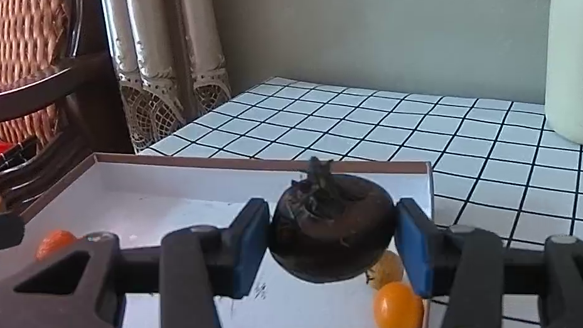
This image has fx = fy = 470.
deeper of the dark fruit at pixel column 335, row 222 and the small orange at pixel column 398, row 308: the small orange
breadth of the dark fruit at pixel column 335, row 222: 33 mm
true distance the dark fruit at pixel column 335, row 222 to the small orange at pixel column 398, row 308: 152 mm
